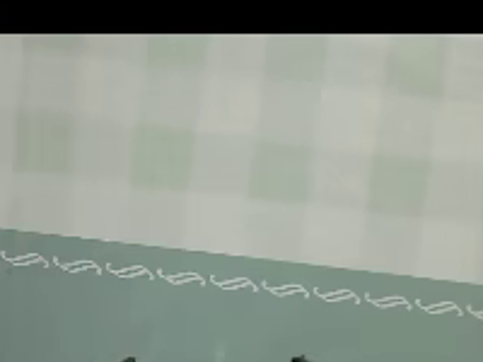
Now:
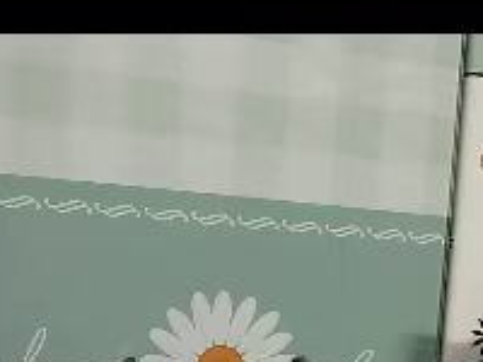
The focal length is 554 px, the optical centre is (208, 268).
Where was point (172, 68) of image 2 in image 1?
[300, 130]
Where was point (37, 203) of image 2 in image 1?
[150, 273]
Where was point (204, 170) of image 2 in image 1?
[329, 241]
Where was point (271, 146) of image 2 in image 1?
[407, 215]
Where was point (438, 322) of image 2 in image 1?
out of view
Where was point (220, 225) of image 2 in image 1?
[345, 302]
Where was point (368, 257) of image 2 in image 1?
out of view
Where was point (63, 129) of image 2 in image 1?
[181, 195]
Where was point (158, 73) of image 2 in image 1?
[284, 136]
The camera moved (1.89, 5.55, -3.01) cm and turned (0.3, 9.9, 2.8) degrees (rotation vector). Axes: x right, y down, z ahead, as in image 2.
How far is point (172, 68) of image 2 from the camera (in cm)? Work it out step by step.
In image 1: (300, 130)
Lens distortion: small
Corrected for the turn = (300, 130) rotated by (-0.3, -9.9, -2.8) degrees = (197, 133)
Disparity in y = 133 - 68 = 65 px
Pixels from centre = 133 - 268 = -135 px
Depth = (focal length * move down - pixels from centre * move ahead) / disparity = (554 * 5.55 - (-135) * (-3.01)) / 65 = (3074.7 - 406.35) / 65 = 2668.35 / 65 = 41.1 cm
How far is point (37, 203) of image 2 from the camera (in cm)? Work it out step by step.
In image 1: (150, 273)
Lens distortion: small
Corrected for the turn = (150, 273) rotated by (-0.3, -9.9, -2.8) degrees = (51, 281)
Disparity in y = 281 - 203 = 78 px
Pixels from centre = 281 - 268 = 13 px
Depth = (focal length * move down - pixels from centre * move ahead) / disparity = (554 * 5.55 - 13 * (-3.01)) / 78 = (3074.7 - (-39.13)) / 78 = 3113.83 / 78 = 39.9 cm
